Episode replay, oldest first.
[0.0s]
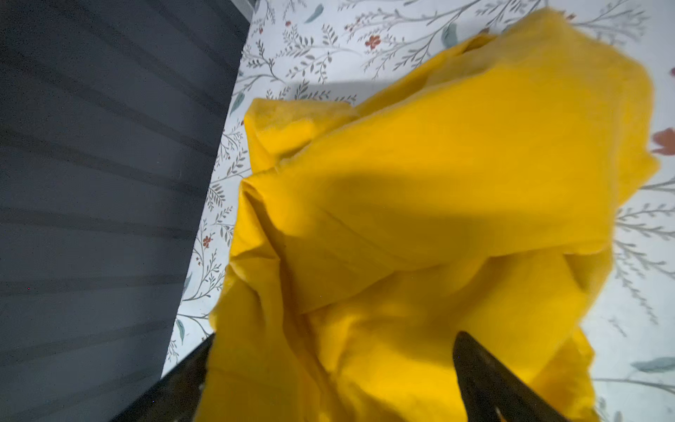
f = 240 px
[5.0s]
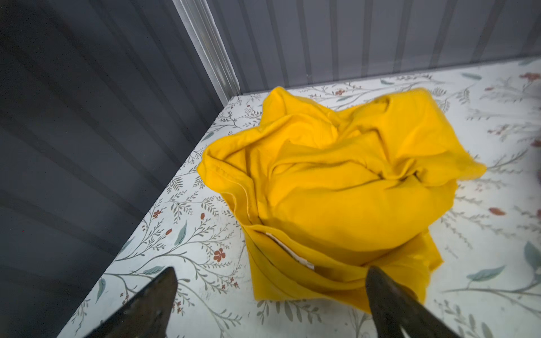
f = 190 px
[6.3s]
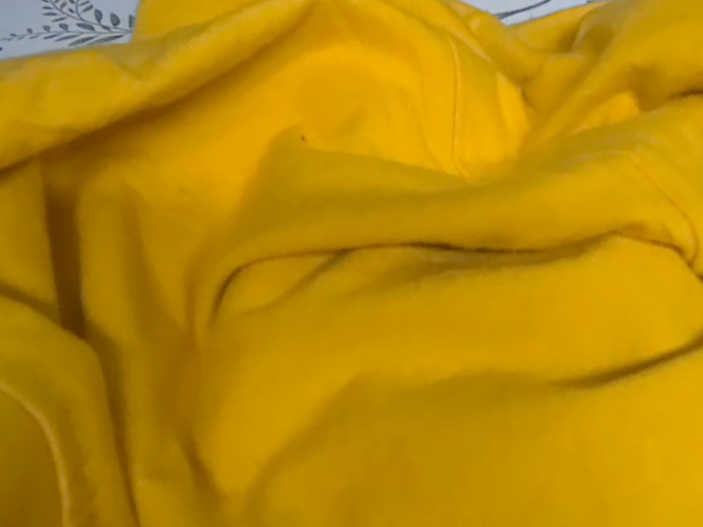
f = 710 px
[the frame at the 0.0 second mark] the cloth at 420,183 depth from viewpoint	103 mm
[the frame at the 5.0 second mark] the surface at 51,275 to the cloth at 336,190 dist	354 mm
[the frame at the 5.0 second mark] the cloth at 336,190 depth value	171 mm
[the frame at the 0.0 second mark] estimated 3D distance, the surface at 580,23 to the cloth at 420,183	184 mm
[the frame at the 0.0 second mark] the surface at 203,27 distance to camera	309 mm
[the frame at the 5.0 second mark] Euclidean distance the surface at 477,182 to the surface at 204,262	298 mm
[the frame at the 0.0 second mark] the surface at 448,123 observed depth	93 mm
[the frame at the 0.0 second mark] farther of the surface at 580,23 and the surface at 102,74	the surface at 102,74
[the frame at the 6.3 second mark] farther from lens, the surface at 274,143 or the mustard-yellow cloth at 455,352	the surface at 274,143
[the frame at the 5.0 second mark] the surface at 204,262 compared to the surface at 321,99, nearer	the surface at 204,262
